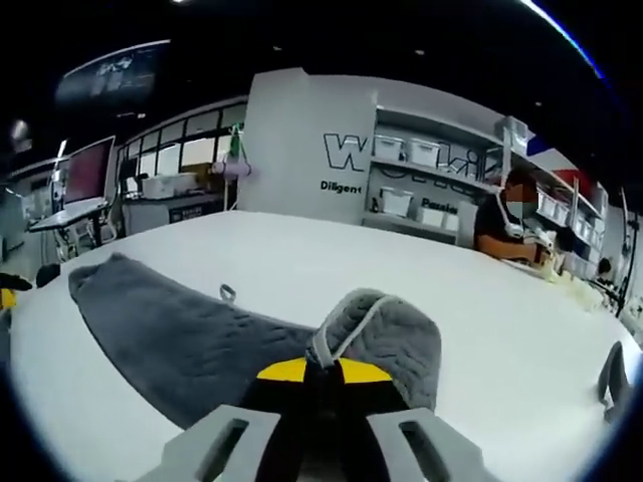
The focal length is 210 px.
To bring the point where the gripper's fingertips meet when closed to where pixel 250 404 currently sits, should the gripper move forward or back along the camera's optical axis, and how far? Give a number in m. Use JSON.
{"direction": "back", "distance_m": 0.065}

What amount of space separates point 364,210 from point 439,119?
1268 mm

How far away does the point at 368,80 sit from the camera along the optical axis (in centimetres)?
197.9

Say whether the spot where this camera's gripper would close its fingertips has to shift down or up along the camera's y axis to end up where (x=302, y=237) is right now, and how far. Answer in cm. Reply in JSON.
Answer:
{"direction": "up", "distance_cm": 12.4}

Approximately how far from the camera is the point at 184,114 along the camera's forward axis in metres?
2.894

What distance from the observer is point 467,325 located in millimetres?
284

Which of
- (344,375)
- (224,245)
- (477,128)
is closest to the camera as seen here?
(344,375)

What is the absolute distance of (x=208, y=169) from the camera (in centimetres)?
227.7

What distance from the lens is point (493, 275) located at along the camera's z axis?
54.9 cm

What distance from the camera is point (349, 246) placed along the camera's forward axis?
0.642 metres

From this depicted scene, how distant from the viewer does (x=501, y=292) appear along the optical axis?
0.421 meters

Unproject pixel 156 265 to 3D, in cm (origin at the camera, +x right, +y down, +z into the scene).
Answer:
(-36.1, 1.5, 35.5)

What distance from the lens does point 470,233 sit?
119.9 centimetres

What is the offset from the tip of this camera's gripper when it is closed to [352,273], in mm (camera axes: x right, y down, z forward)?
(50, -24, 321)

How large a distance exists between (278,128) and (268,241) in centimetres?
245.3

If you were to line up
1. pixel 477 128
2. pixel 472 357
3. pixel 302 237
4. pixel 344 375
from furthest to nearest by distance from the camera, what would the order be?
pixel 477 128
pixel 302 237
pixel 472 357
pixel 344 375

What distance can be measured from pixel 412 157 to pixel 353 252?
159.5 cm

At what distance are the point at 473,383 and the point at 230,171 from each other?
8.056 ft

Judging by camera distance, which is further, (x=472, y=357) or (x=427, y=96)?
(x=427, y=96)

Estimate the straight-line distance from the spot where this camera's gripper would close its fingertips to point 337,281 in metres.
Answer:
0.276

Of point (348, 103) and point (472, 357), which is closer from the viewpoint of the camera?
point (472, 357)

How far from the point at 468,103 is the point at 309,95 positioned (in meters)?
2.168

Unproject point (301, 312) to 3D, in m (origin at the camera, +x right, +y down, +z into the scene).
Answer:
(-0.030, 0.077, 0.293)

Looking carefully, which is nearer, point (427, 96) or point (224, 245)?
point (224, 245)

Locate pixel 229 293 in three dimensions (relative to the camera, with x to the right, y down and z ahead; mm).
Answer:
(-148, 55, 310)

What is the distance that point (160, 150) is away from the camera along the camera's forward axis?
3.359 metres

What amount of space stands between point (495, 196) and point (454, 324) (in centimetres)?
107.9
